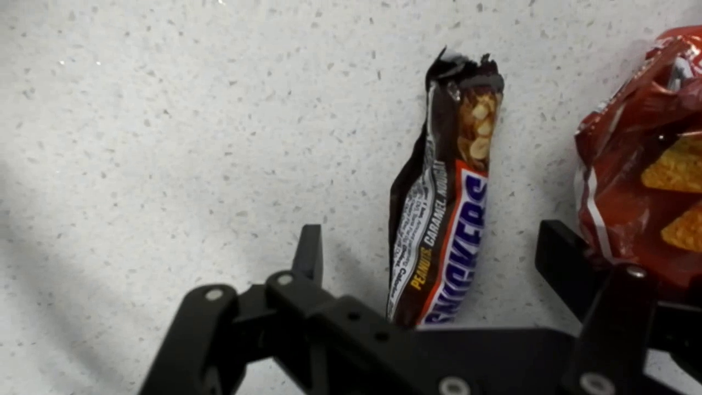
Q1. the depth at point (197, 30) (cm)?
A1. It's 16.2 cm away.

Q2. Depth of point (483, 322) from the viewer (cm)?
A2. 20.1 cm, roughly.

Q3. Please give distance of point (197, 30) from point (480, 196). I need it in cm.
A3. ~12.9 cm

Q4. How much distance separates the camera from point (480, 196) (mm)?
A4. 144 mm, roughly.

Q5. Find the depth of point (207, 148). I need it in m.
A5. Approximately 0.178 m.

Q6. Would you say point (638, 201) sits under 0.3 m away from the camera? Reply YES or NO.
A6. YES

